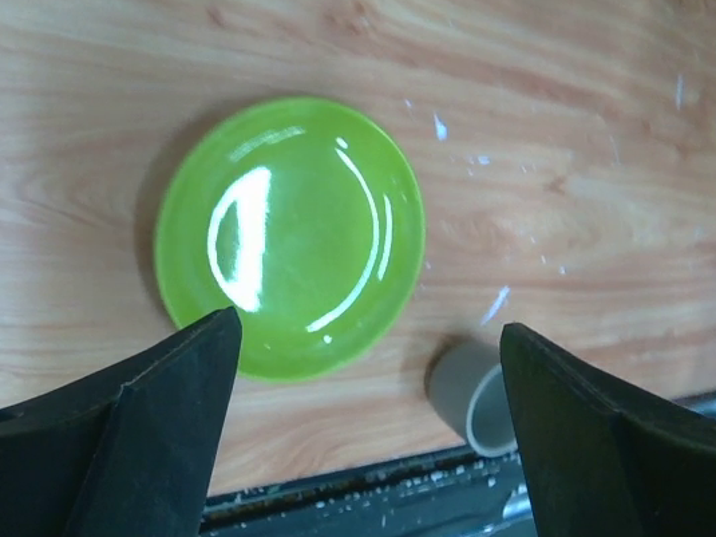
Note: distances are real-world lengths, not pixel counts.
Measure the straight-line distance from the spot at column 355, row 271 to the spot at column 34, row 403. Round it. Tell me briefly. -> It comes to 23 centimetres.
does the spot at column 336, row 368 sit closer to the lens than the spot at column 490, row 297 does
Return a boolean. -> True
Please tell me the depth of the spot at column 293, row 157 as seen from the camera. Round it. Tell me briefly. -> I'd estimate 27 centimetres.
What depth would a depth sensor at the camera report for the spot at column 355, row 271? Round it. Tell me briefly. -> The depth is 31 centimetres.
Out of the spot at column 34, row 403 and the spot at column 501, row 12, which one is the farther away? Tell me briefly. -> The spot at column 501, row 12 is the farther one.
